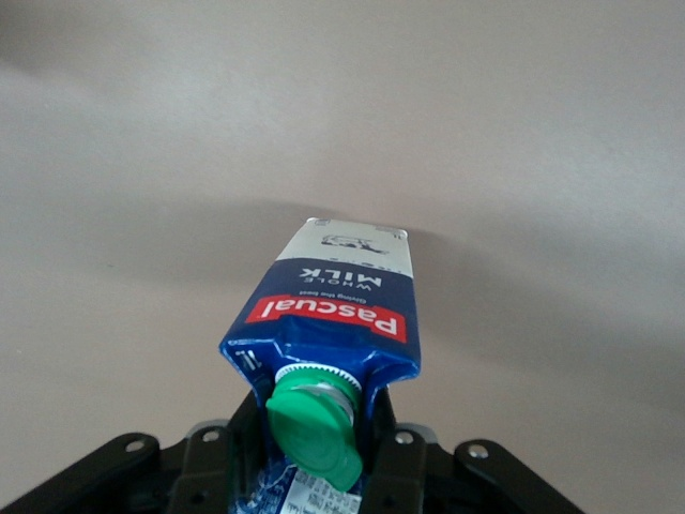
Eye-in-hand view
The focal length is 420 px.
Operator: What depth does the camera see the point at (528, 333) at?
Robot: Approximately 40.9 centimeters.
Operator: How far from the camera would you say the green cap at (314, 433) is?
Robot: Its depth is about 12.0 centimeters.
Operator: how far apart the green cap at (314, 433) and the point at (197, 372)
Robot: Somewhere around 36.3 centimeters.
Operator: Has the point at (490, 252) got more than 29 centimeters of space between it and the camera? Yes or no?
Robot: Yes.
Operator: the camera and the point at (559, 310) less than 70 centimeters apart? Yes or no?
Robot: Yes.
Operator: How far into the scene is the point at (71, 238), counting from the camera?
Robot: Close to 41.8 centimeters.
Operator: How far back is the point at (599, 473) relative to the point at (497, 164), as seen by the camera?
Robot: About 6.4 centimeters further away.
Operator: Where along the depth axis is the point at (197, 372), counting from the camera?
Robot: 44.3 centimeters or so.
